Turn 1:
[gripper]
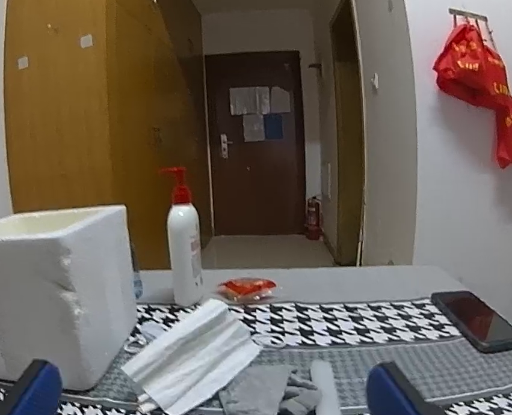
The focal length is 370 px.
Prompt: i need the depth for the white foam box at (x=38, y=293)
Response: 28.1cm

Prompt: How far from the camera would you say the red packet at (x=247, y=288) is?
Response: 52.4cm

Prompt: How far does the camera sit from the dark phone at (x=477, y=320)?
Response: 40.5cm

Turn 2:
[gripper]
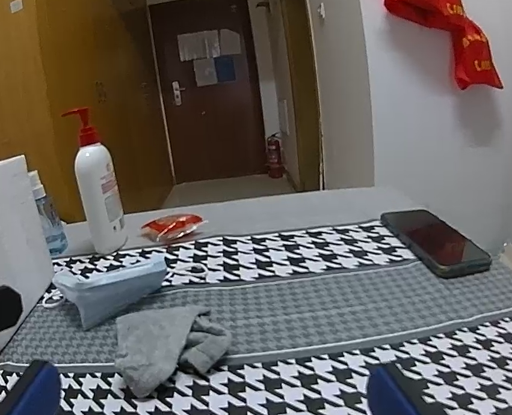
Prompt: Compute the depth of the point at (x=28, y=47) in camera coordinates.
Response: 123.4cm

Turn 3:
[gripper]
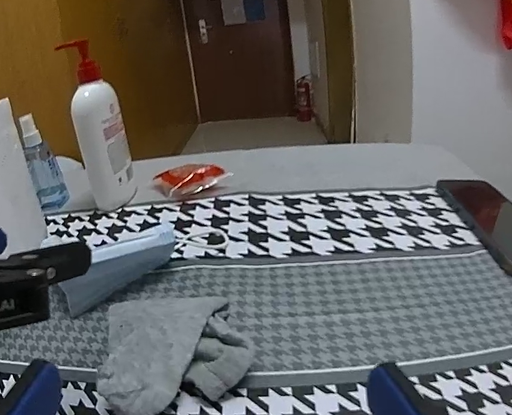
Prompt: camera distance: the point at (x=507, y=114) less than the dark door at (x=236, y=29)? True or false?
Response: true

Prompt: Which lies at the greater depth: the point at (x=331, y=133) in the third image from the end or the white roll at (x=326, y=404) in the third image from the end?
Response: the point at (x=331, y=133) in the third image from the end

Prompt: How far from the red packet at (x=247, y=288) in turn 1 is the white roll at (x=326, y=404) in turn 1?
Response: 26.2cm

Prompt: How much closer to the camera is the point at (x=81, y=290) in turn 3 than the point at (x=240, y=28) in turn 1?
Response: 357.1cm

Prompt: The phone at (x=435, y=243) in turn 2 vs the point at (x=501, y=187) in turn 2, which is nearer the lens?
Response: the phone at (x=435, y=243) in turn 2

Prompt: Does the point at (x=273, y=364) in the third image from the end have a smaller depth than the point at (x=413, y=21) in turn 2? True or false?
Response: true

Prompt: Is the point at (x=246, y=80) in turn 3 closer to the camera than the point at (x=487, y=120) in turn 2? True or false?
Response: false

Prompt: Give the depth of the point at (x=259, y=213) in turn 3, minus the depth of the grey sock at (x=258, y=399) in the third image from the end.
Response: 8.1cm

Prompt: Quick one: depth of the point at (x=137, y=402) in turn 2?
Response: 21.2cm

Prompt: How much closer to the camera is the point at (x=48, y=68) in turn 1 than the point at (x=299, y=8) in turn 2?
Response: 108.5cm

